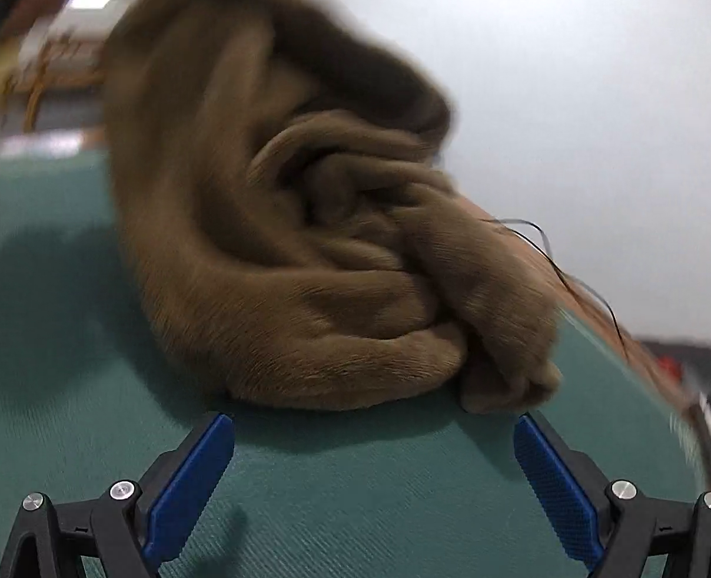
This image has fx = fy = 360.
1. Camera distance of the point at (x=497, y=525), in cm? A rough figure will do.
Approximately 12 centimeters
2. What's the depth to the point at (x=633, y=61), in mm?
Approximately 1174 millimeters
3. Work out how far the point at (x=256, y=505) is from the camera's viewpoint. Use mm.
Approximately 99 millimeters
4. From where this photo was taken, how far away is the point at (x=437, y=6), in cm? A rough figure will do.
Approximately 176 centimeters
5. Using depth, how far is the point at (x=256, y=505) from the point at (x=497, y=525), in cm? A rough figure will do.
Approximately 10 centimeters
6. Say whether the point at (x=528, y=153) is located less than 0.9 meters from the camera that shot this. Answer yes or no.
No
